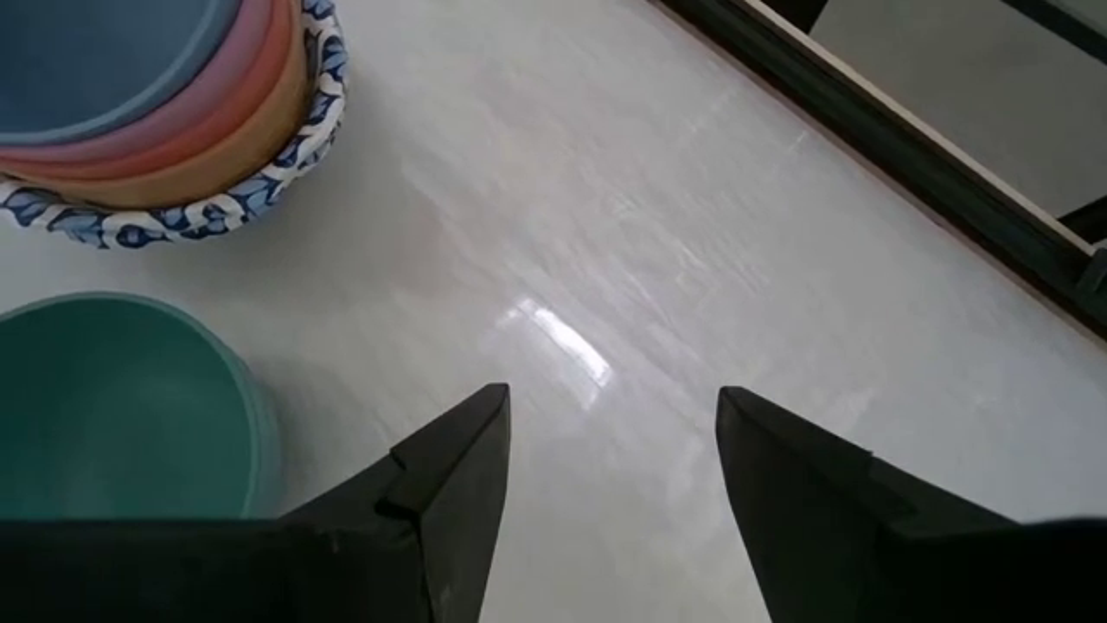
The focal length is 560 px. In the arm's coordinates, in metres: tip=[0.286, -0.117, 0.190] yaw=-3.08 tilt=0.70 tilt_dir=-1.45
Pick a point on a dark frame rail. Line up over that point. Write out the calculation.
Dark frame rail: at (900, 156)
Where the gripper would land: (596, 475)
Offset right in the image ≈ 0.182 m
Offset up in the image ≈ 0.179 m
Image right, in the arm's axes = (cos(yaw), sin(yaw)) = (cos(-3.08), sin(-3.08)) = (-0.998, -0.062)
Image up, in the arm's axes = (-sin(yaw), cos(yaw)) = (0.062, -0.998)
Move = offset right × image right + offset up × image up = 0.182 × (-0.998, -0.062) + 0.179 × (0.062, -0.998) = (-0.171, -0.190) m
New position = tip + move = (0.286, -0.117) + (-0.171, -0.190) = (0.115, -0.307) m
Distance to move = √((-0.171)² + (-0.190)²) = 0.256 m
Lined up before the move (within 0.02 m)? 0.256 ≥ 0.02, so no
